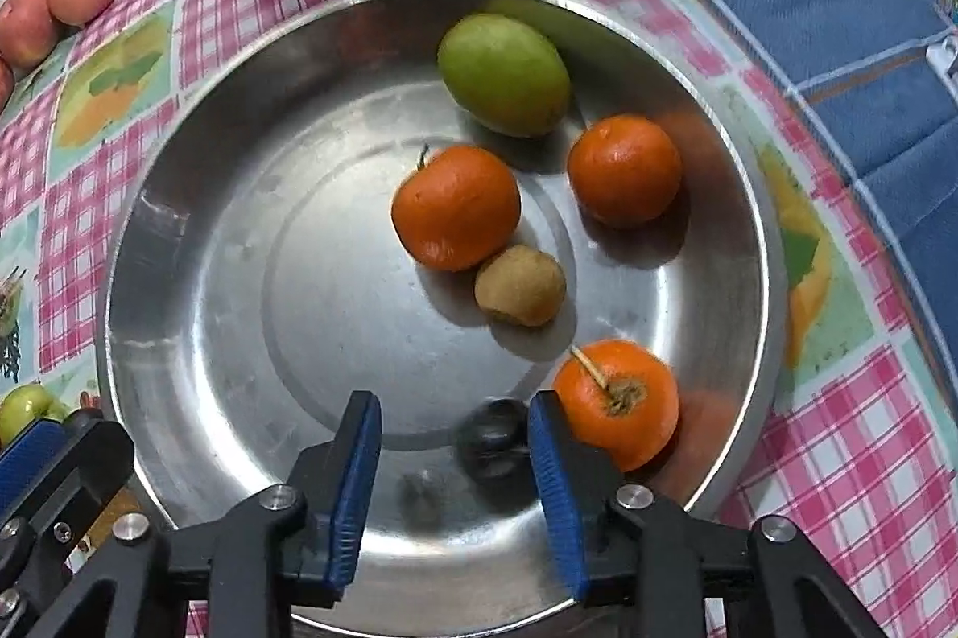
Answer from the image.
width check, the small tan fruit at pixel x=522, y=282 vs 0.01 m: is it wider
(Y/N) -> Y
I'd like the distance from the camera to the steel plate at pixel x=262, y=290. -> 0.178 m
